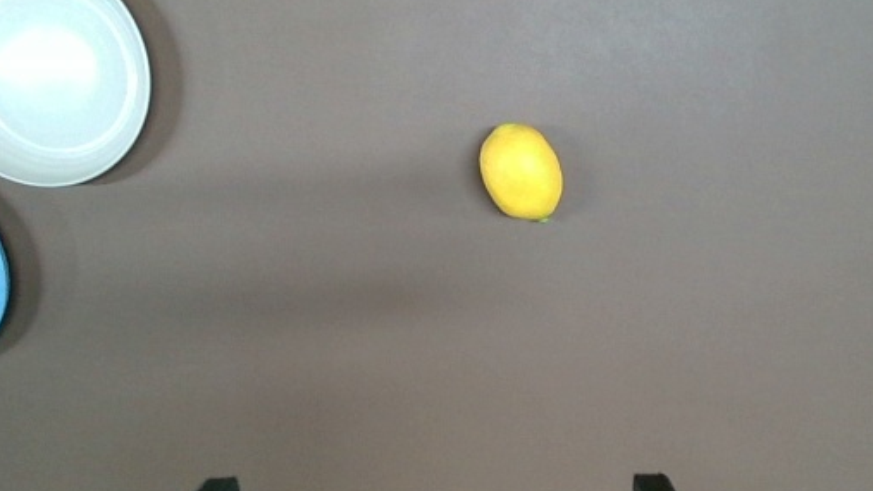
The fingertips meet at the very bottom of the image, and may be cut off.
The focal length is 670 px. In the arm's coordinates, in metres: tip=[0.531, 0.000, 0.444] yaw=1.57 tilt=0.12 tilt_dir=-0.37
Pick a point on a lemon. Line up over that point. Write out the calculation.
Lemon: pixel (519, 162)
Where the gripper would land: (485, 199)
Error right in the image ≈ 0.029 m
Error up in the image ≈ 0.037 m
Image right, in the arm's axes = (cos(yaw), sin(yaw)) = (cos(1.57), sin(1.57)) = (0.001, 1.000)
Image up, in the arm's axes = (-sin(yaw), cos(yaw)) = (-1.000, 0.001)
Move = error right × image right + error up × image up = 0.029 × (0.001, 1.000) + 0.037 × (-1.000, 0.001) = (-0.037, 0.029) m
New position = tip + move = (0.531, 0.000) + (-0.037, 0.029) = (0.494, 0.029) m
Length of the move = √((-0.037)² + 0.029²) = 0.047 m
Lined up before moving (within 0.02 m)? 0.047 ≥ 0.02, so no
